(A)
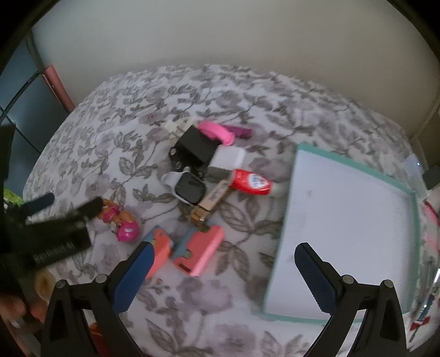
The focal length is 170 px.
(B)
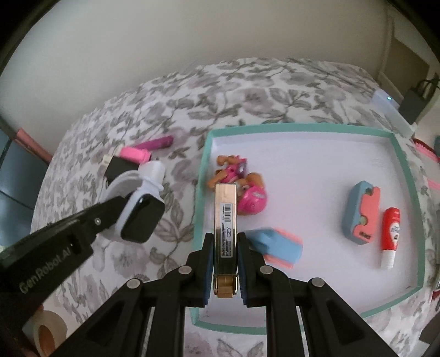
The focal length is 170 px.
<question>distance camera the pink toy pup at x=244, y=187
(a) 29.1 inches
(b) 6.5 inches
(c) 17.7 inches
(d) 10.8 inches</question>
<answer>(b) 6.5 inches</answer>
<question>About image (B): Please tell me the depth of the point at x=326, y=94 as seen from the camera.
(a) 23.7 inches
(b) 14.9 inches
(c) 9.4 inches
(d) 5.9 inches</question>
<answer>(c) 9.4 inches</answer>
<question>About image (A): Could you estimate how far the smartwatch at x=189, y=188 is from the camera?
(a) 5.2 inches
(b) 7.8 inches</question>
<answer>(b) 7.8 inches</answer>
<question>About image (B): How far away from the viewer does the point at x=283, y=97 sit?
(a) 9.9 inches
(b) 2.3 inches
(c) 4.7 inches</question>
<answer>(a) 9.9 inches</answer>
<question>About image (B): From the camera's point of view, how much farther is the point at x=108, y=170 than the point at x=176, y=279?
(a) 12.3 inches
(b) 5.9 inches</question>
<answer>(b) 5.9 inches</answer>
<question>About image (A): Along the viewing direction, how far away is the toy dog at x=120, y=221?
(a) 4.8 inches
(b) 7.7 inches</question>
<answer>(b) 7.7 inches</answer>
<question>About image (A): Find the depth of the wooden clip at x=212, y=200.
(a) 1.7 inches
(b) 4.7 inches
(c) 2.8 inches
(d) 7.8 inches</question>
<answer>(d) 7.8 inches</answer>
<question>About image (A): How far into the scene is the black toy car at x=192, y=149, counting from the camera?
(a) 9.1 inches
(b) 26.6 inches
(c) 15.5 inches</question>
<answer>(a) 9.1 inches</answer>
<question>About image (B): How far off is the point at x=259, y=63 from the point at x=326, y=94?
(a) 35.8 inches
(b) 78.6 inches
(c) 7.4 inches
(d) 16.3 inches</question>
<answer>(c) 7.4 inches</answer>
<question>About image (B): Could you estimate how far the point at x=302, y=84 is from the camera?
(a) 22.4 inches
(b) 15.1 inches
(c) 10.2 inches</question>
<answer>(c) 10.2 inches</answer>
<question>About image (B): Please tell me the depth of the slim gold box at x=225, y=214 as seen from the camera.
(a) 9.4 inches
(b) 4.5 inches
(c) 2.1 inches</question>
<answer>(b) 4.5 inches</answer>
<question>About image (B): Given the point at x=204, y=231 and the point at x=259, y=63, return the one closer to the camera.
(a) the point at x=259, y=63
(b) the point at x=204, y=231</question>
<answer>(b) the point at x=204, y=231</answer>
